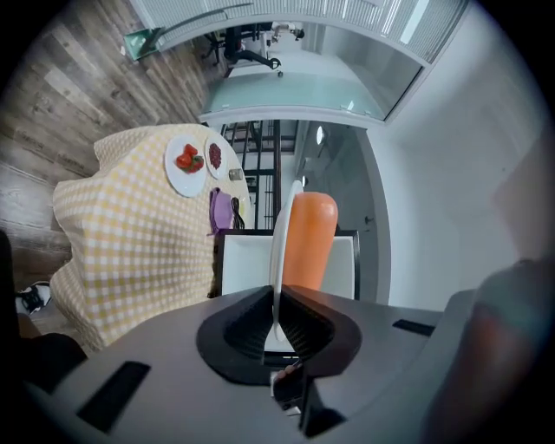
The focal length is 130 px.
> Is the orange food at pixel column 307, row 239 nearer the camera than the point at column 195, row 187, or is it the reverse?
The orange food at pixel column 307, row 239.
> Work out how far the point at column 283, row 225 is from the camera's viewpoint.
3.9 inches.
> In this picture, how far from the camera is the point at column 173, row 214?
9.0 inches.
